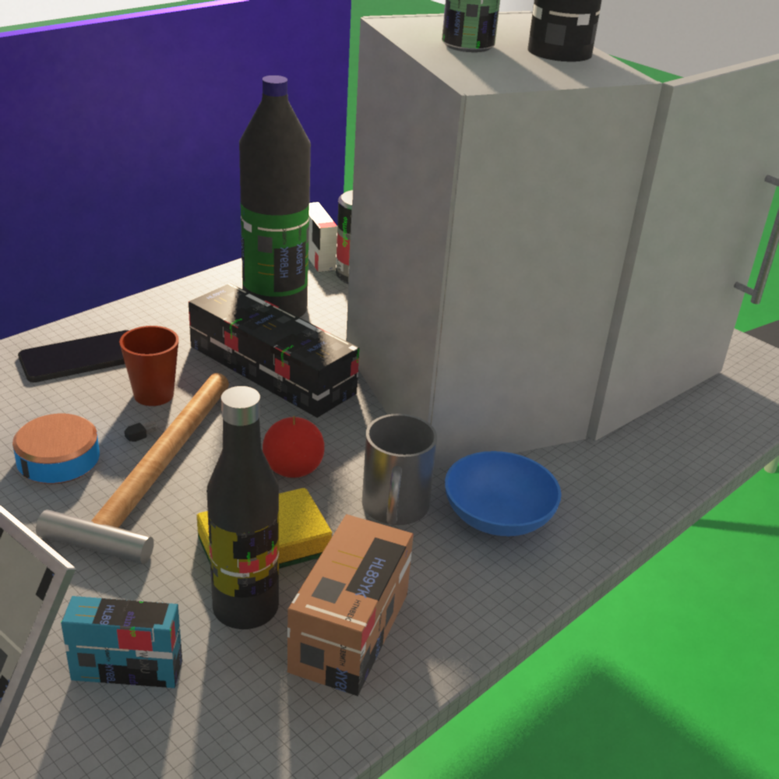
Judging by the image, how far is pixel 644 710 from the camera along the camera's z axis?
1.885m

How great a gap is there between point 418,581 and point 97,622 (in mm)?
304

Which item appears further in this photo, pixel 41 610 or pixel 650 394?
pixel 650 394

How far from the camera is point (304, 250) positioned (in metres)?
1.305

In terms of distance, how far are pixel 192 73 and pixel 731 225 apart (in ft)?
2.889

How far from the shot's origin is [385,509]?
1011 mm

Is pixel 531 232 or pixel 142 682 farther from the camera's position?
pixel 531 232

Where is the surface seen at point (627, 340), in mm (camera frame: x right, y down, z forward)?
(260, -54, 1094)

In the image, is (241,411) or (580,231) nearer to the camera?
(241,411)

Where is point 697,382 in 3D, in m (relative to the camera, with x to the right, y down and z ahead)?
(0.389, -0.009, 1.267)

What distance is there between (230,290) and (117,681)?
0.566m

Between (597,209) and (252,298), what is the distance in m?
0.465

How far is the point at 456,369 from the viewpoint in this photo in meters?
1.032

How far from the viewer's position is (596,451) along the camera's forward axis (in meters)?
1.145

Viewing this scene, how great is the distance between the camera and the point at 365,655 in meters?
0.829

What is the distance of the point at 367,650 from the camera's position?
0.830 meters

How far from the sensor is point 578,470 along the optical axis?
111.3cm
